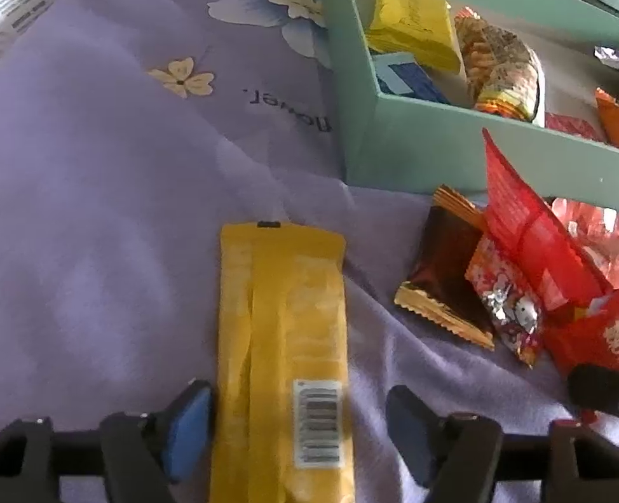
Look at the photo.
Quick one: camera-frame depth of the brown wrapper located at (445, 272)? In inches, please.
8.0 in
